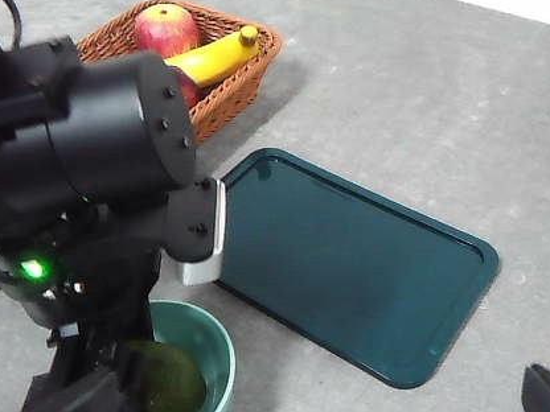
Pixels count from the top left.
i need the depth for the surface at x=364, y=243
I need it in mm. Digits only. 523
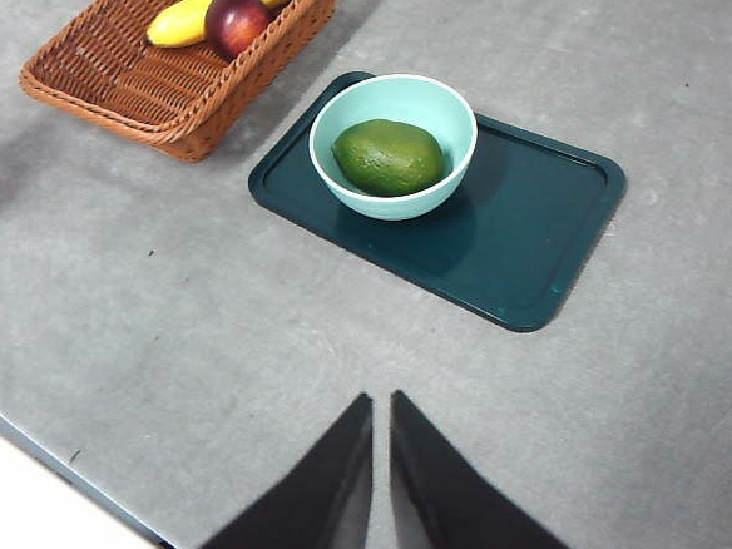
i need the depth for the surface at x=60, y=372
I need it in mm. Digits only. 412
